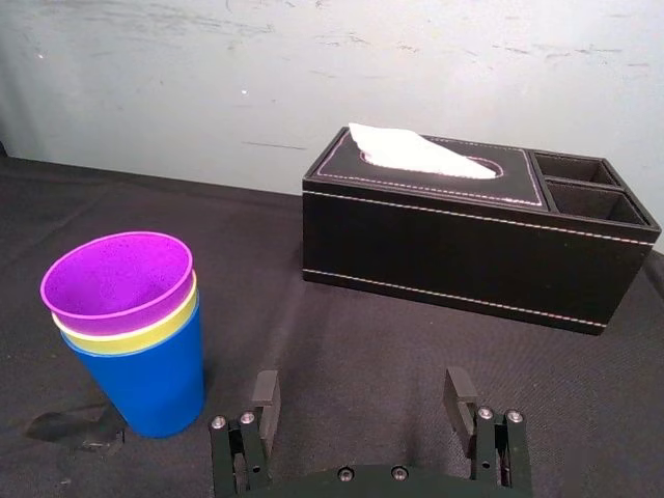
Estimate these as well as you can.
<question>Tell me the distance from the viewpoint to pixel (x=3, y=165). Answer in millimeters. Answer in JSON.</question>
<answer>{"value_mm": 521}</answer>
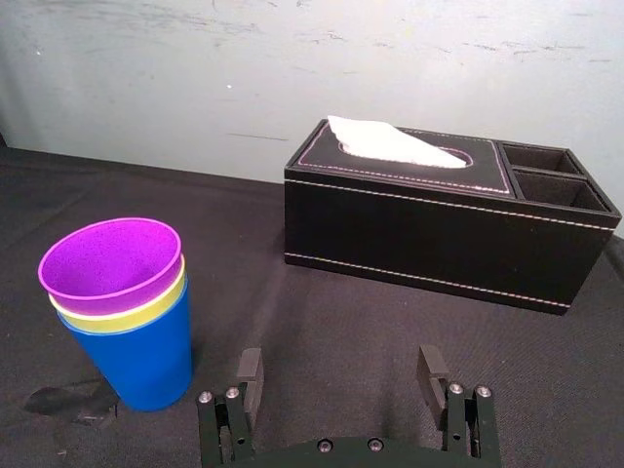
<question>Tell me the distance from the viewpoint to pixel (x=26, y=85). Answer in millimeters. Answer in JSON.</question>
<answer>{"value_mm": 786}</answer>
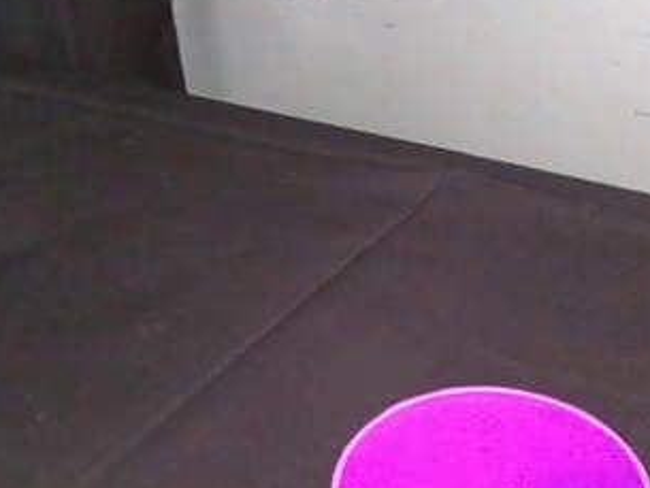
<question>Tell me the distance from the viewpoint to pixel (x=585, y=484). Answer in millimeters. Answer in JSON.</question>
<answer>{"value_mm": 177}</answer>
